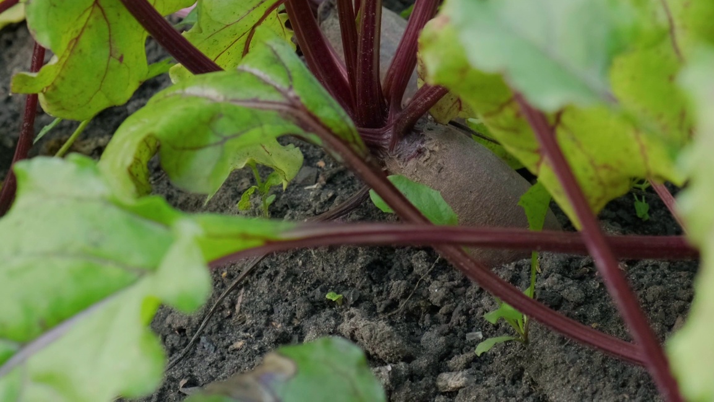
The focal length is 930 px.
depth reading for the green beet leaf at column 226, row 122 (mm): 331
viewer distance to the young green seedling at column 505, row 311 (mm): 395
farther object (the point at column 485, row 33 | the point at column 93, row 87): point at column 93, row 87
